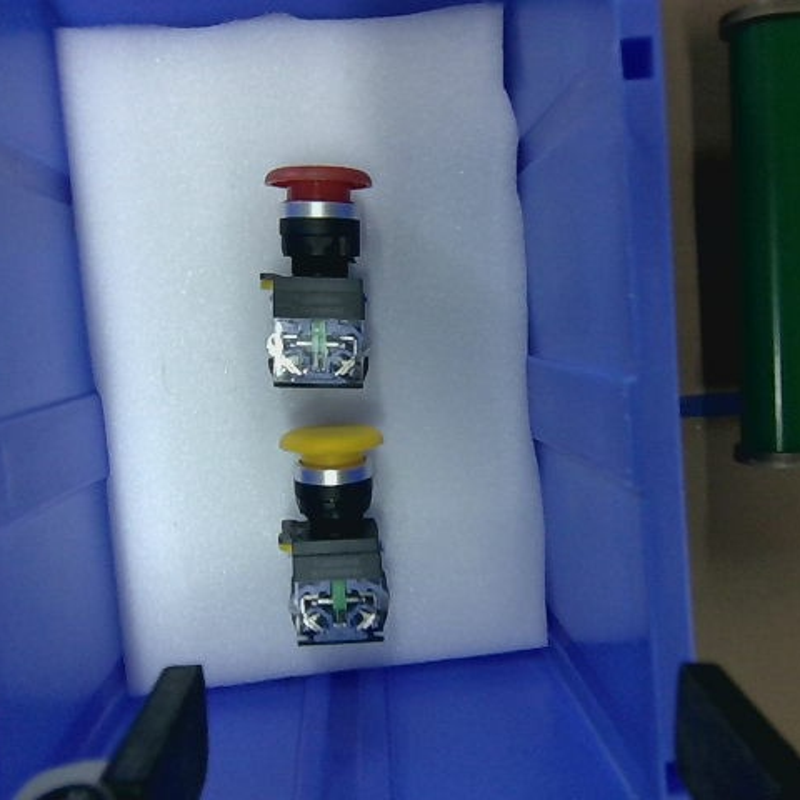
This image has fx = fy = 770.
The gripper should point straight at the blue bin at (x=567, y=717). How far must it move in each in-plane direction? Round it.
Move the gripper 0.05 m to the right and 0.07 m down.

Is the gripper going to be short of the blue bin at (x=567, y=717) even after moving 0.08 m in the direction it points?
yes

